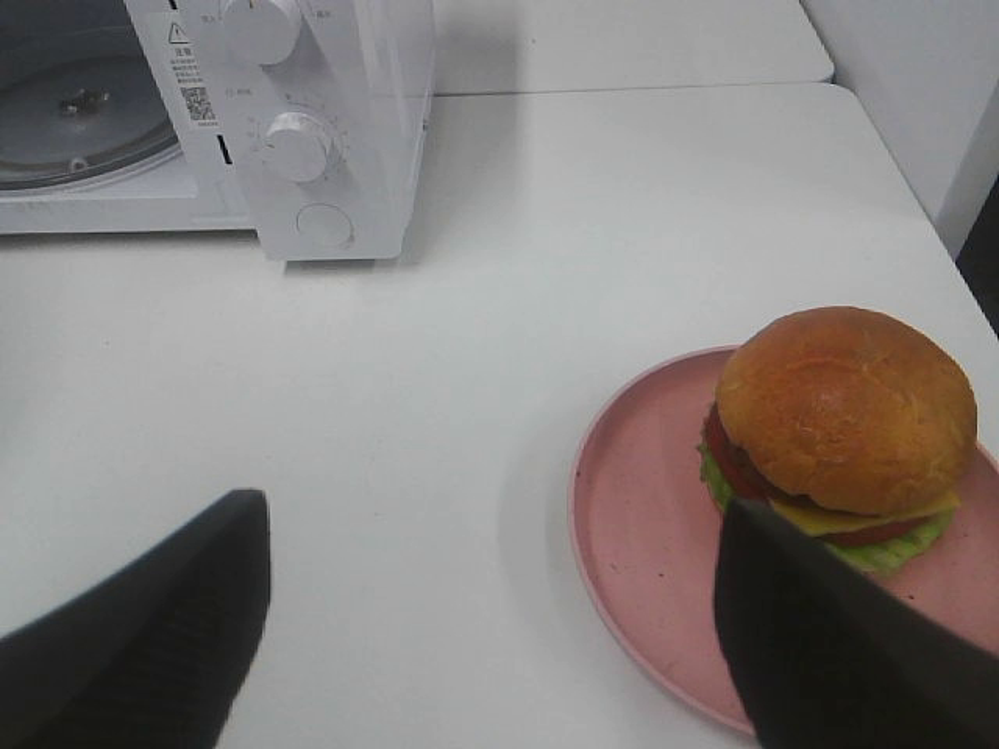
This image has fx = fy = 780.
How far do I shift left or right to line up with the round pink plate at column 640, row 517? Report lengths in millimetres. right by 74 mm
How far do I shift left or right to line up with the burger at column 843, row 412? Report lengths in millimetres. right by 142 mm
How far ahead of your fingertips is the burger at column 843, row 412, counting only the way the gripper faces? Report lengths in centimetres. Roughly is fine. about 18 cm
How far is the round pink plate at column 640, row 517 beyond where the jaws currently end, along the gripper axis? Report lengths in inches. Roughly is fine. about 9 in
